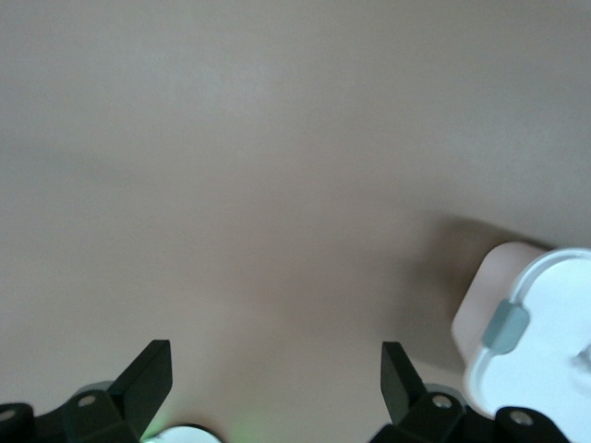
**Okay, the spot at pixel (223, 99) versus the box at (544, 342): which one's closer to the camera? Answer in a sentence.**
The spot at pixel (223, 99) and the box at (544, 342) differ in depth, and the closer of them is the box at (544, 342).

**Give me the depth of the spot at pixel (194, 306). Answer in a sentence.**
Looking through the camera, the spot at pixel (194, 306) is about 61.3 centimeters away.

**What is the distance between the camera and the spot at pixel (1, 330)? Answer in a sentence.**
Relative to the camera, the spot at pixel (1, 330) sits at a depth of 64.8 centimeters.

**What's the range from the camera to the spot at pixel (27, 85)? Answer in a sentence.**
The spot at pixel (27, 85) has a depth from the camera of 53.5 centimeters.

**Calculate the distance from the box at (544, 342) to the spot at pixel (27, 85). Answer in a sentence.**
In the real scene, the box at (544, 342) and the spot at pixel (27, 85) are separated by 79.8 centimeters, point to point.

**How far off is the spot at pixel (486, 49) from whoever took this picture? Answer in a sentence.**
Looking through the camera, the spot at pixel (486, 49) is about 48.6 centimeters away.

**Tell me how far into the scene the spot at pixel (54, 91) sits, measured from the camera. Answer in a sentence.**
The distance between the lens and the spot at pixel (54, 91) is 53.5 centimeters.

**Depth of the spot at pixel (124, 70) from the viewer? Answer in a sentence.**
The picture puts the spot at pixel (124, 70) at a depth of 52.2 centimeters.

